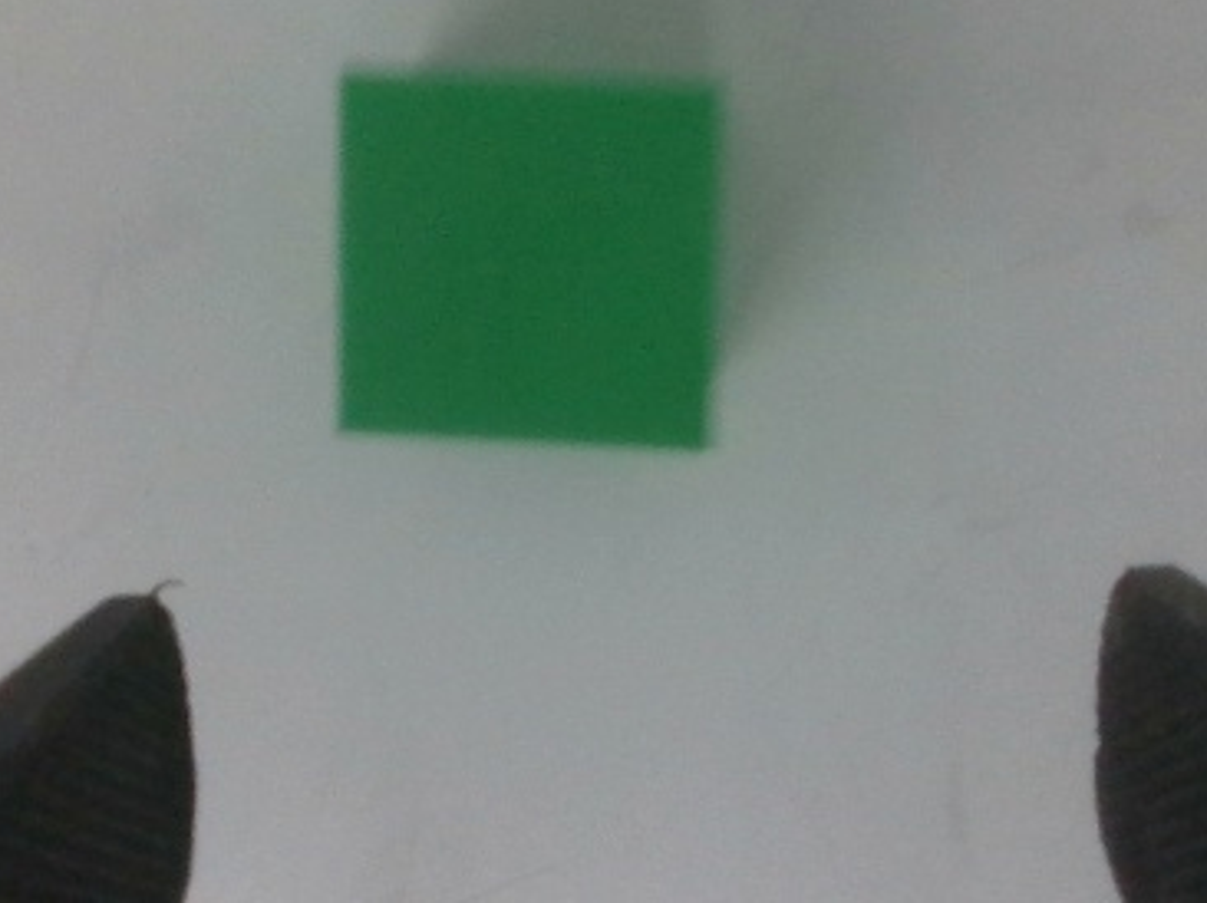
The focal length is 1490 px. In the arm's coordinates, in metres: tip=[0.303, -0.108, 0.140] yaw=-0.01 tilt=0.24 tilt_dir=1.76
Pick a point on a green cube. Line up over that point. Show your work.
Green cube: at (532, 182)
Spot straight below the gripper: (663, 453)
Offset right in the image: about -0.014 m
Offset up in the image: about 0.035 m
Image right, in the arm's axes = (cos(yaw), sin(yaw)) = (cos(-0.01), sin(-0.01)) = (1.000, -0.010)
Image up, in the arm's axes = (-sin(yaw), cos(yaw)) = (0.010, 1.000)
Move = offset right * image right + offset up * image up = -0.014 * (1.000, -0.010) + 0.035 * (0.010, 1.000) = (-0.014, 0.035) m
Target = tip + move = (0.303, -0.108) + (-0.014, 0.035) = (0.289, -0.073) m
Length of the move = sqrt((-0.014)^2 + 0.035^2) = 0.038 m
Lined up to begin with (within 0.02 m)? 0.038 >= 0.02, so no
